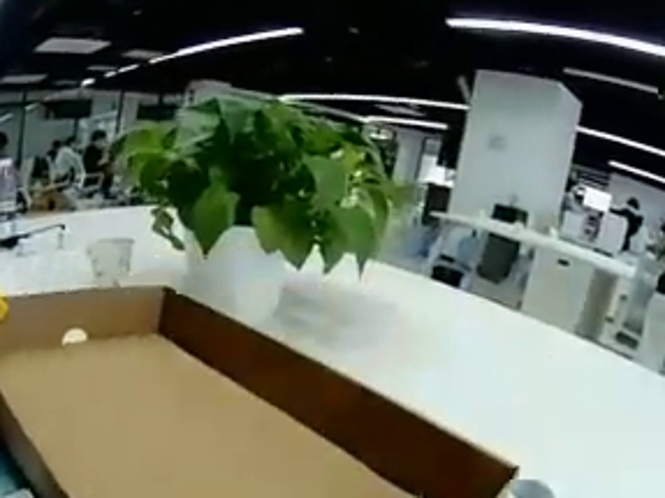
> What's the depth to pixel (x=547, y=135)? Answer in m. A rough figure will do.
About 5.24 m from the camera.
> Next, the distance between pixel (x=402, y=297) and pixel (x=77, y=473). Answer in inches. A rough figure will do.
Best guess: 30 in.
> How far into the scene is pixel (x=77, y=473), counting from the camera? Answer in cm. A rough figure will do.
I'd say 17 cm.
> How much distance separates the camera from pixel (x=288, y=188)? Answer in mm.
The camera is 581 mm from pixel (x=288, y=188).
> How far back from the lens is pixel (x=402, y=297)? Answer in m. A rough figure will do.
About 0.89 m.
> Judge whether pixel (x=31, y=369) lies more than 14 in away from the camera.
No.
